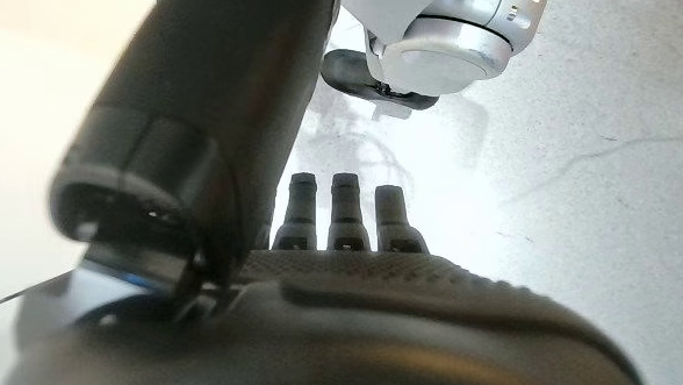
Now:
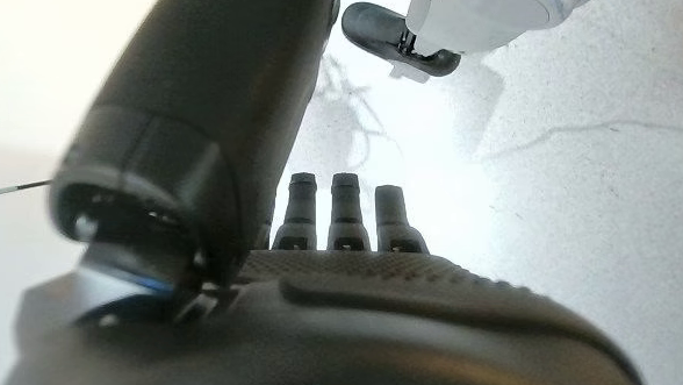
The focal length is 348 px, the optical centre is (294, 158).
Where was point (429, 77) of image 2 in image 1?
[412, 111]
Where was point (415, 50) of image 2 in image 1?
[392, 90]
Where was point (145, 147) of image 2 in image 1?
on the gripper
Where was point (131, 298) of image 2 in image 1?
on the gripper
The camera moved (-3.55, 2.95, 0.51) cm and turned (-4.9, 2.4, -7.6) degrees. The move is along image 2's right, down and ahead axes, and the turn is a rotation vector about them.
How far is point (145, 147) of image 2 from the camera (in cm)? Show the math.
In image 1: it moves with the camera, so can't triangulate
Estimated depth ≈ 4.8 cm
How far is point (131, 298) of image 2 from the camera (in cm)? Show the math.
In image 1: it moves with the camera, so can't triangulate
Estimated depth ≈ 5.8 cm
